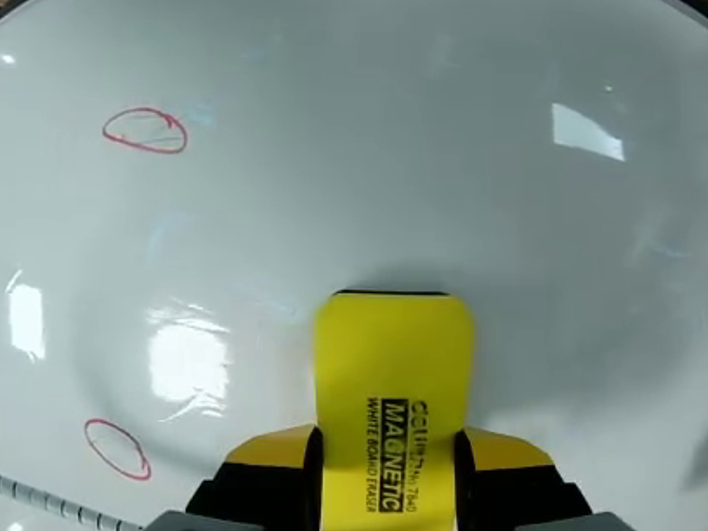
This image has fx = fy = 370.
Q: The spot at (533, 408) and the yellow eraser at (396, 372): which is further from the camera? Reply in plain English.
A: I'd go with the spot at (533, 408).
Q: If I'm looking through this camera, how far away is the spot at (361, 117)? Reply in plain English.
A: It's 0.137 metres away.
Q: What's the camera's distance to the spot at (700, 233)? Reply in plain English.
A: I'd say 0.125 metres.
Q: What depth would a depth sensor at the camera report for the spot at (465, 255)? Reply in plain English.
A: Maybe 0.134 metres.
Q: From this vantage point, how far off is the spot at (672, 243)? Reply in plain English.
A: 0.126 metres.
